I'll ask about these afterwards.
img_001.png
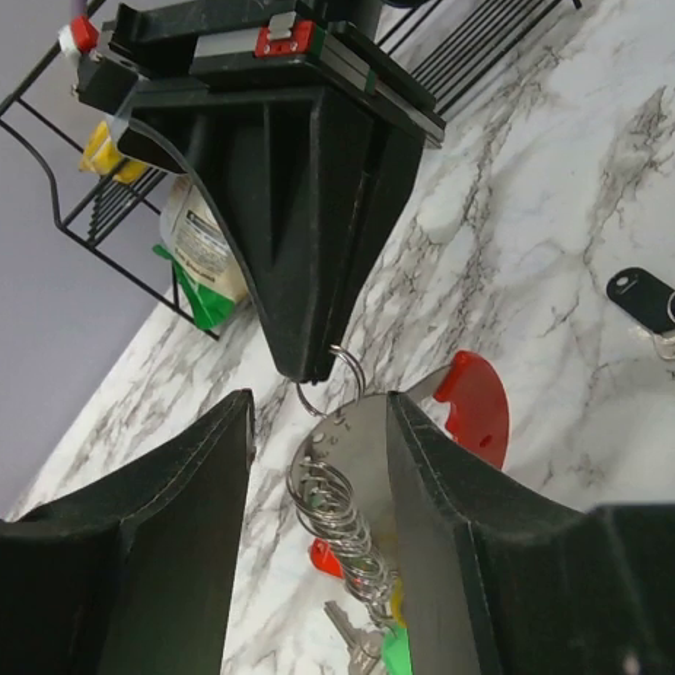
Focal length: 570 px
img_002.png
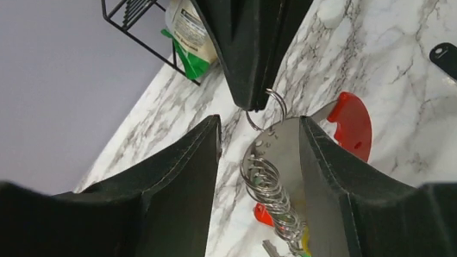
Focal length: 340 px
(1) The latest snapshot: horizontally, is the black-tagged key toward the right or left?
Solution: Right
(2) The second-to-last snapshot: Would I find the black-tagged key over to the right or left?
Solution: Right
